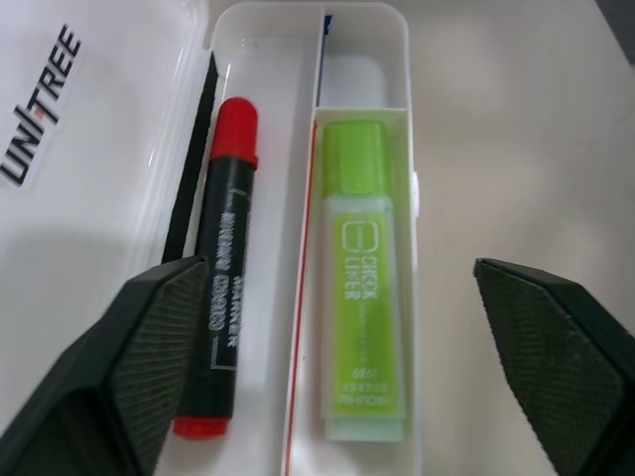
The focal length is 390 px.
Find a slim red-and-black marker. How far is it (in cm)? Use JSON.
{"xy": [205, 411], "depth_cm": 11.0}
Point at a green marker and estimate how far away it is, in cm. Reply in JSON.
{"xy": [362, 397], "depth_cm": 11.2}
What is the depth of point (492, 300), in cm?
9.4
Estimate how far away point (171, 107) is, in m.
0.15
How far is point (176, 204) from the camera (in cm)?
14.0
